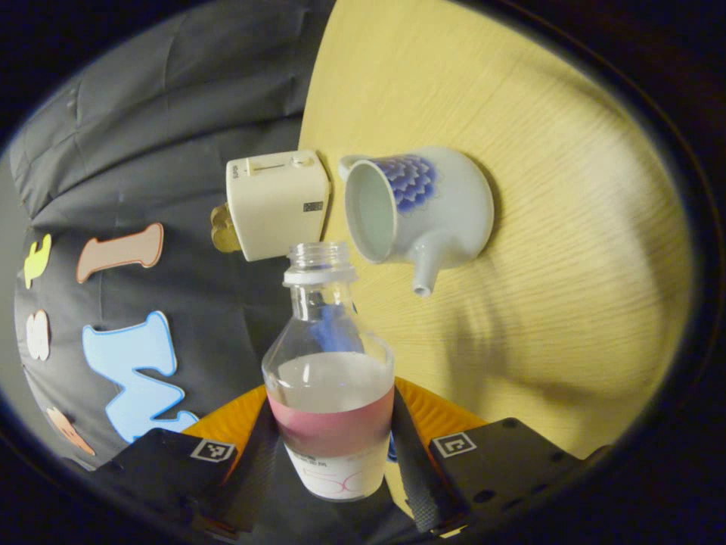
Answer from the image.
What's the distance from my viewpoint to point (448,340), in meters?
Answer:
0.230 m
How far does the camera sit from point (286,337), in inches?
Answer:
4.1 in
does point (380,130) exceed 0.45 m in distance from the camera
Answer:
nope
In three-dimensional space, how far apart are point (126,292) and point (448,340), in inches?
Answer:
27.1 in
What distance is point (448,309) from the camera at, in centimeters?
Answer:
22.1 cm
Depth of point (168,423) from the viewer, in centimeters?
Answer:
30.1 cm
